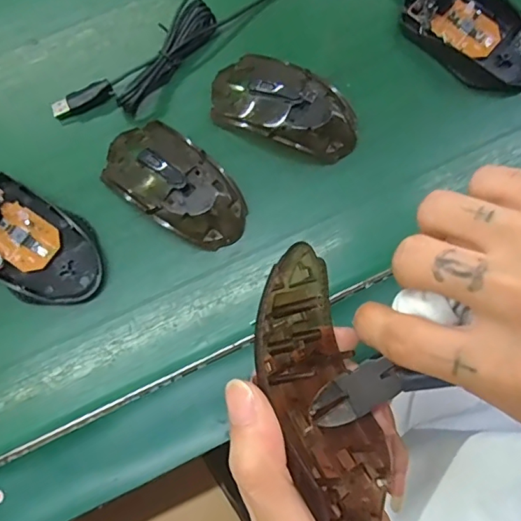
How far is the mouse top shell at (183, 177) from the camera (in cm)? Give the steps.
Edge pixels: (114, 138), (242, 233)
True size ≈ 11.1 cm
Apparent size = √((242 - 114)² + (233 - 138)²) = 159 px
Focal length ≈ 500 px
Distance from the camera = focal length · true size / apparent size = 500 · 11.1 / 159 = 34.9 cm
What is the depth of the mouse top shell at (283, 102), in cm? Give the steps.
Edge pixels: (211, 85), (357, 137)
True size ≈ 11.1 cm
Apparent size = √((357 - 211)² + (137 - 85)²) = 155 px
Distance from the camera = focal length · true size / apparent size = 500 · 11.1 / 155 = 35.8 cm
